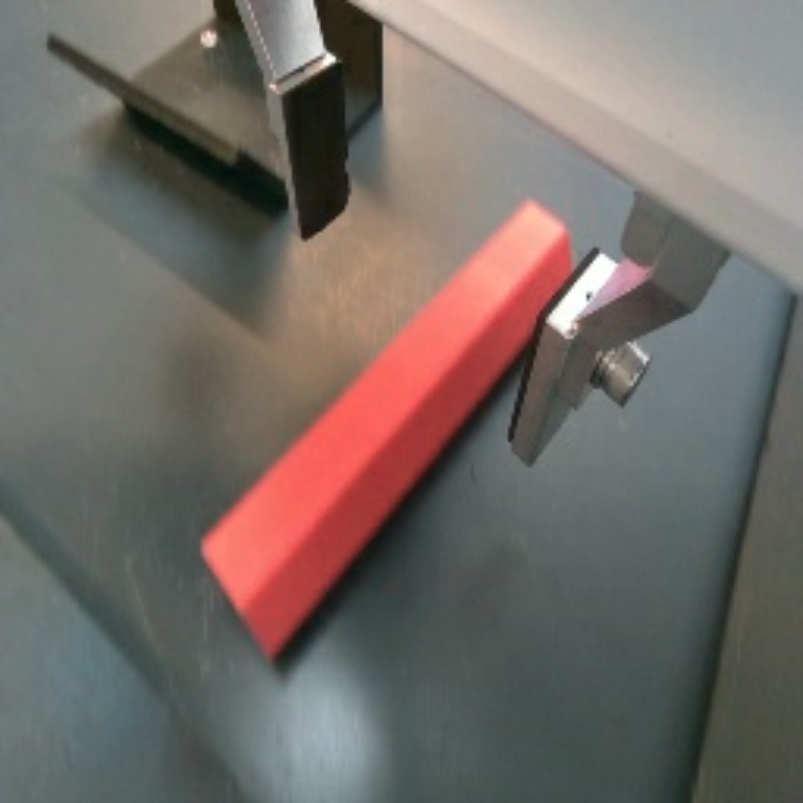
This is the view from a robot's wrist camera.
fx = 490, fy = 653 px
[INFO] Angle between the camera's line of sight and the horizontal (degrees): 55 degrees
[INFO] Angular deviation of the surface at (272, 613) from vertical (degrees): 30 degrees
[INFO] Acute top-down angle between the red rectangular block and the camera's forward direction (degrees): 42 degrees
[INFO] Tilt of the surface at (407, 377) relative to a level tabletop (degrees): 1 degree
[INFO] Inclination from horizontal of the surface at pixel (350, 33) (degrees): 88 degrees
